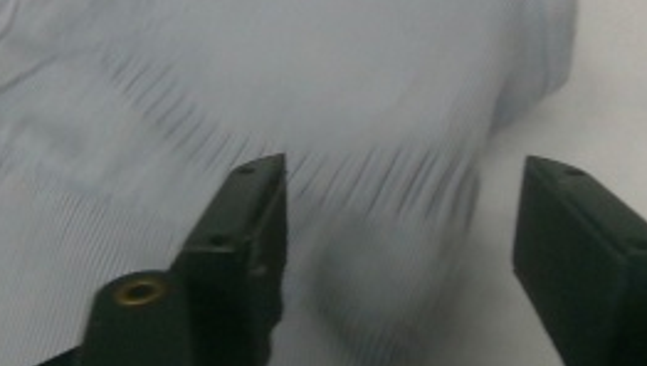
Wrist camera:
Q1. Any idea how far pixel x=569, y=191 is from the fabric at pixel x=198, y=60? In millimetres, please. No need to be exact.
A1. Approximately 149 mm

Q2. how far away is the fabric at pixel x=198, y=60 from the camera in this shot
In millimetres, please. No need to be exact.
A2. Approximately 197 mm

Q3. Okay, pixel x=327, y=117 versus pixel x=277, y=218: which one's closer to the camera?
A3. Pixel x=277, y=218

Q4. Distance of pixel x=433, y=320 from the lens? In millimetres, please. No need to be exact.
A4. Approximately 148 mm

